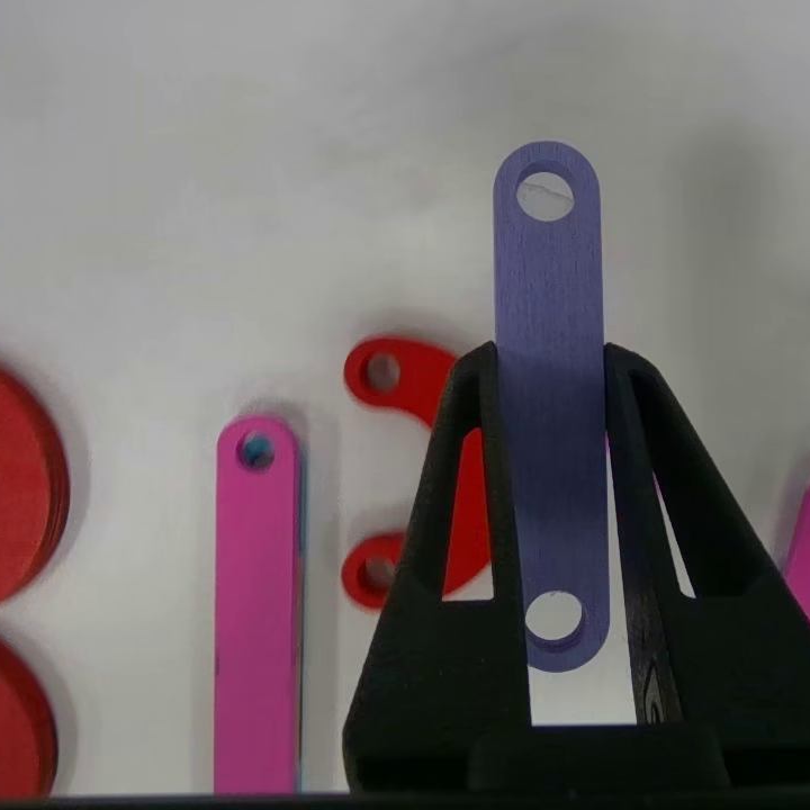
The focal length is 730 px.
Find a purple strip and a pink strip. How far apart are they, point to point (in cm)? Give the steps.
Purple strip: pixel (546, 251), depth ≈ 12.2 cm
Pink strip: pixel (255, 605), depth ≈ 17.8 cm
Offset across the image ≈ 10.2 cm
Depth offset = 17.8 - 12.2 = 5.6 cm
Distance = √(offset across the image² + depth offset²) = √(10.2² + 5.6²) = 11.6 cm
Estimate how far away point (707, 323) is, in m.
0.182
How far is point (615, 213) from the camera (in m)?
0.181
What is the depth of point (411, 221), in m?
0.183
